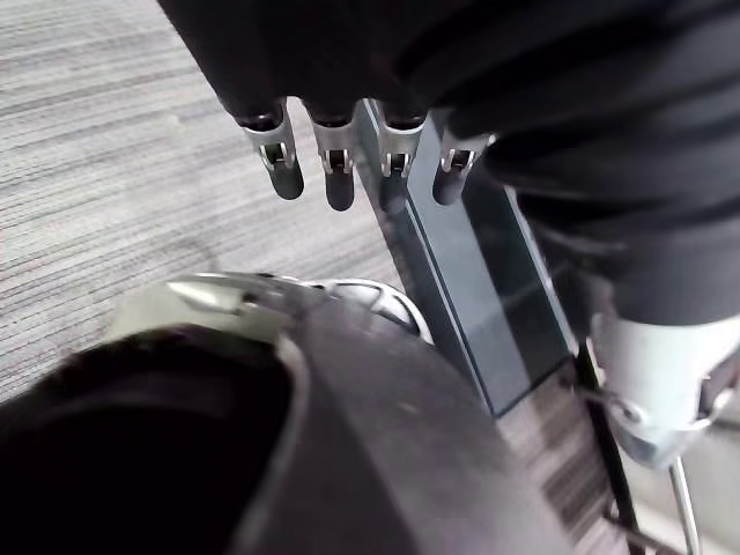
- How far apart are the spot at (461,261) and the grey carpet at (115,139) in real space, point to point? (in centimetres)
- approximately 56.7cm
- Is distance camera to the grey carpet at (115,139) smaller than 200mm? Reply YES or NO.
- NO
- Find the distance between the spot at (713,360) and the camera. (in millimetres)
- approximately 77mm
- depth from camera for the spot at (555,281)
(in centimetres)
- approximately 70.6cm
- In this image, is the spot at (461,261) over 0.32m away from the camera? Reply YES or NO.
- YES
